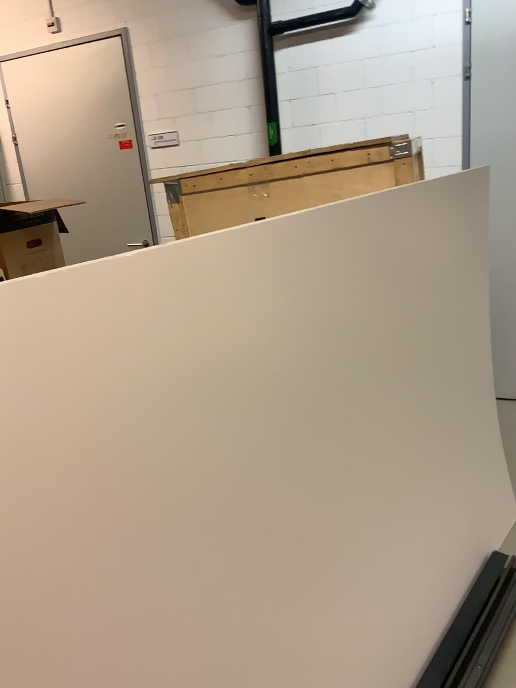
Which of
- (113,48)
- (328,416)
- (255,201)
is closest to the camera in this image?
(328,416)

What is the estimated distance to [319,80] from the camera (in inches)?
126

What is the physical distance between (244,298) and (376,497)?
77 cm

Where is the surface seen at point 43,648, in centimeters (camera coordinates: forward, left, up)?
(90, 34, -49)

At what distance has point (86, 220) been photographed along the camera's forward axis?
405 cm

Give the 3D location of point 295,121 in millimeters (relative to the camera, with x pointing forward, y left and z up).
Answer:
(3295, -225, 1246)

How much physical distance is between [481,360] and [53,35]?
342 cm

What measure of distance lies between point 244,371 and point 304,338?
206 mm

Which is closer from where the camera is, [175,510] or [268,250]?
[175,510]

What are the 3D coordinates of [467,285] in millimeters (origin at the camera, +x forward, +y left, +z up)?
(2031, -752, 184)

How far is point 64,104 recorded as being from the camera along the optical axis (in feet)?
12.8

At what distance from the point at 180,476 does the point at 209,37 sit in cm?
306

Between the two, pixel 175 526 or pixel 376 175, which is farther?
pixel 376 175

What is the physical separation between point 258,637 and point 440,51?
9.40 ft

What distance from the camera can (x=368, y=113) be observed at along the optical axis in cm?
314

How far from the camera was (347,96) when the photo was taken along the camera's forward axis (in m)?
3.17

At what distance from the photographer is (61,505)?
3.04 feet

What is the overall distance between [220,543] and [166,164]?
304 cm

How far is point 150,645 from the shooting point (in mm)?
1047

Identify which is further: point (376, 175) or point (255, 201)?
point (255, 201)

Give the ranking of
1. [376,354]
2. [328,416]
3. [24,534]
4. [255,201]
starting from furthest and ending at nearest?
[255,201] > [376,354] > [328,416] > [24,534]

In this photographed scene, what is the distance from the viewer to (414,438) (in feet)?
5.85

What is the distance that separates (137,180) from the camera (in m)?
3.84
